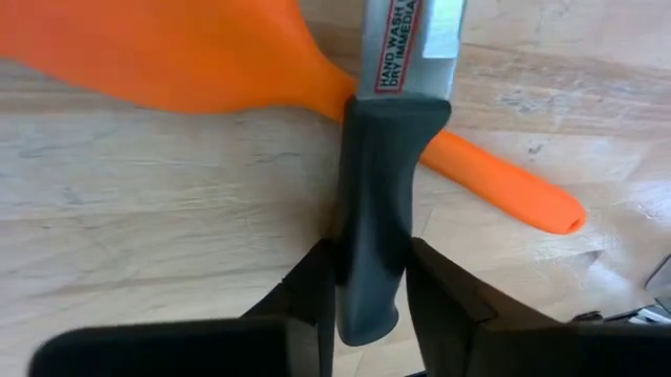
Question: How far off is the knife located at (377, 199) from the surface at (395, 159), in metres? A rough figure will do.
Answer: That's roughly 0.01 m.

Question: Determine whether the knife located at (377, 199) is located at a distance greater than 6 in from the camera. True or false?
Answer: false

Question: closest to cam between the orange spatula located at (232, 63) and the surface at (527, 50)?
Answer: The orange spatula located at (232, 63) is closer.

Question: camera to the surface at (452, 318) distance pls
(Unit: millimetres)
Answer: Roughly 67 mm.

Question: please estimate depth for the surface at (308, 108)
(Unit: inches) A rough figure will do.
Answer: It's 3 in away.

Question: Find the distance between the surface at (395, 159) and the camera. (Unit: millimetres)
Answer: Around 79 mm.

